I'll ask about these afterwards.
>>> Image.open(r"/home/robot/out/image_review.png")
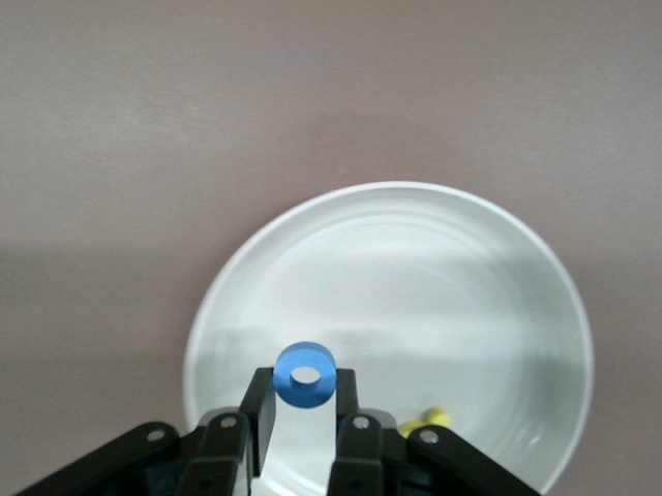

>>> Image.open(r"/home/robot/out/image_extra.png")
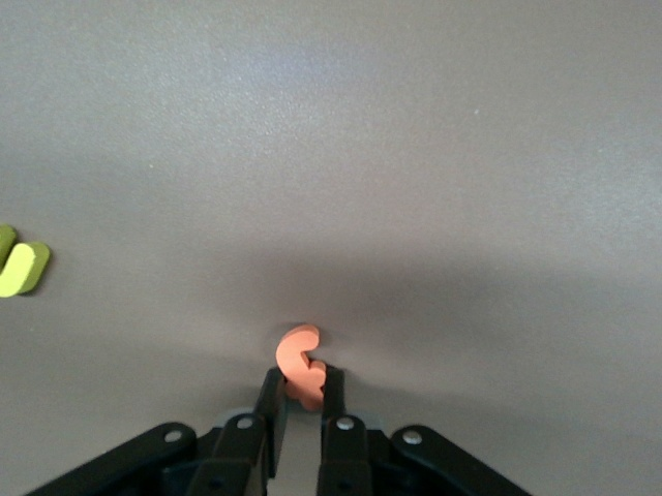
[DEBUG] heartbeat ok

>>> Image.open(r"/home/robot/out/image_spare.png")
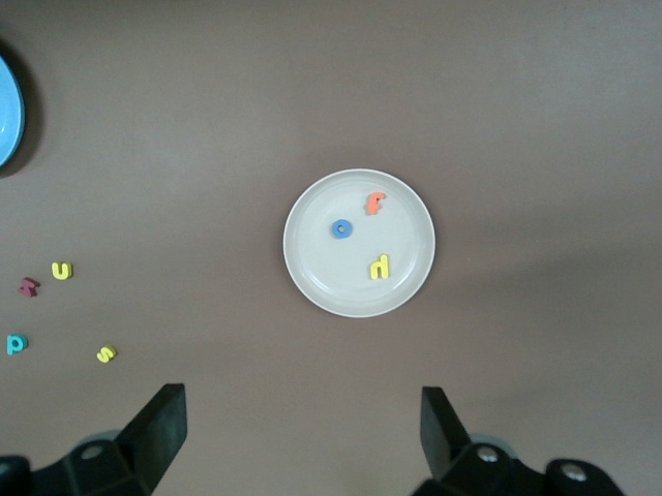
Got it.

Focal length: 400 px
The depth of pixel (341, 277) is 0.555 metres.
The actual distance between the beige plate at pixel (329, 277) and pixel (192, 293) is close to 0.201 metres.
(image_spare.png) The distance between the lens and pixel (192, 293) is 0.578 metres.
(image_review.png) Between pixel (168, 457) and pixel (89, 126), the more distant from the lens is pixel (89, 126).
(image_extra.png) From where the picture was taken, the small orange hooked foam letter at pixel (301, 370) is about 0.151 metres away.
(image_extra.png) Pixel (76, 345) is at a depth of 0.161 metres.
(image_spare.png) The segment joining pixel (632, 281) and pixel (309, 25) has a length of 0.542 metres.
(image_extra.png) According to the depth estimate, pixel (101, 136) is 0.150 metres from the camera.
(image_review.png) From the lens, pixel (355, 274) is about 0.207 metres away.
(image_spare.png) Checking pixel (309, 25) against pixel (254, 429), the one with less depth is pixel (309, 25).
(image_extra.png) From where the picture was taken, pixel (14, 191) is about 0.153 metres away.
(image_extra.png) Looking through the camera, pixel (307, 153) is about 0.150 metres away.
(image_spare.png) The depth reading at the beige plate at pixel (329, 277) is 0.555 metres.
